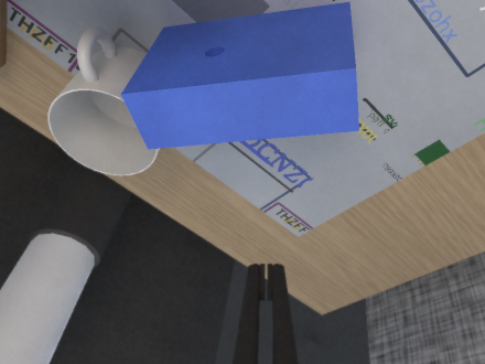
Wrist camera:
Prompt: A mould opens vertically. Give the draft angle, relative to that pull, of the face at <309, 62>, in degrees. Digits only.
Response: 0

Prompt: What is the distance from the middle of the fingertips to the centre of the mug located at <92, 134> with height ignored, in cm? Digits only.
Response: 17

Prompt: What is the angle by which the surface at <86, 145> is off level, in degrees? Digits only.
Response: 89

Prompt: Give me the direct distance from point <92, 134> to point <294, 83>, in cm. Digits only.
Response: 22

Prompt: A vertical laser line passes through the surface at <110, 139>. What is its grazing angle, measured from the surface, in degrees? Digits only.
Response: 1

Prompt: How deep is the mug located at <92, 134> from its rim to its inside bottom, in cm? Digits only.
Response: 7

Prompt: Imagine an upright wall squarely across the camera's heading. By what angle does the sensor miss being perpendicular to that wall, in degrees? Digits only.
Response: 44

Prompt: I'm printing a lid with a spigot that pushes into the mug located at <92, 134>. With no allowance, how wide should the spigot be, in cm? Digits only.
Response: 8

